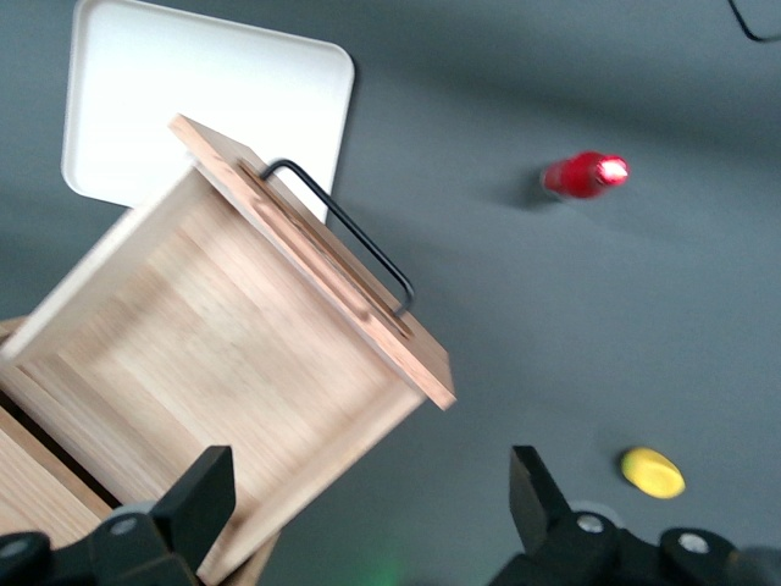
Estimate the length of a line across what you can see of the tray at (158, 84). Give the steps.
Physical size ≈ 39.3 cm
Edges: (66, 98), (344, 121)
Size in the image = √((344 - 66)² + (121 - 98)²) = 279 px
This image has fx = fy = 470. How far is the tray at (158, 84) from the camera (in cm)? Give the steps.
Depth = focal length · physical size / size in the image = 470 · 39.3 / 279 = 66.2 cm
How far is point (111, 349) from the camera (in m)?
0.479
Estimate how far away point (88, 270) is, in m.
0.402
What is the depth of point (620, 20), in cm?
58.6
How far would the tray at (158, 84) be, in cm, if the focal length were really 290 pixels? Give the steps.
Depth = focal length · physical size / size in the image = 290 · 39.3 / 279 = 40.8 cm
